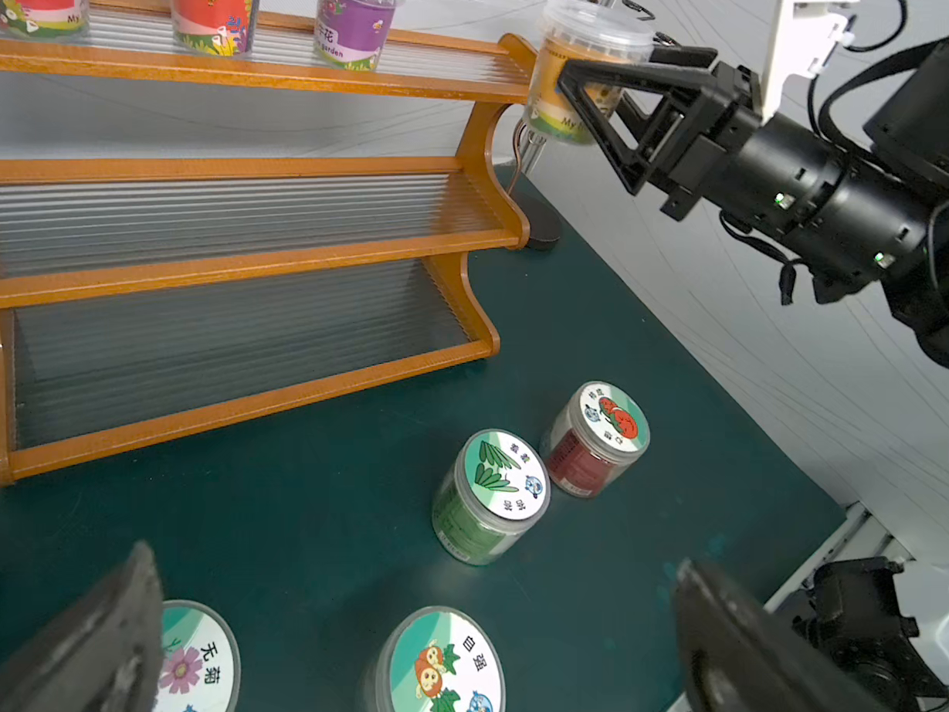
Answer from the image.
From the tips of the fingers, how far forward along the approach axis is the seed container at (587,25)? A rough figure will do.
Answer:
26 cm
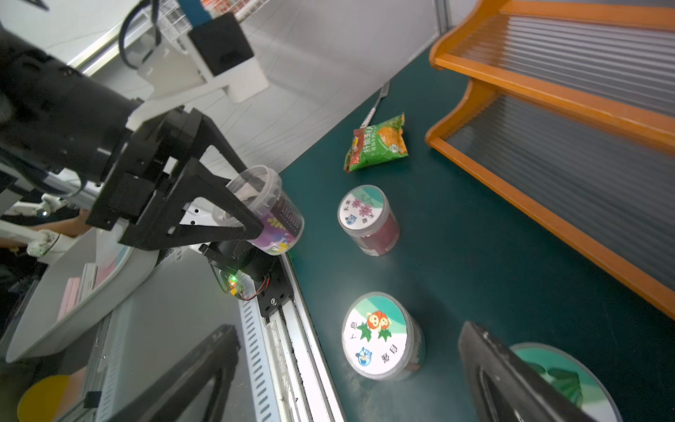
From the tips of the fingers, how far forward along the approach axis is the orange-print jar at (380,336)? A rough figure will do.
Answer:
12 cm
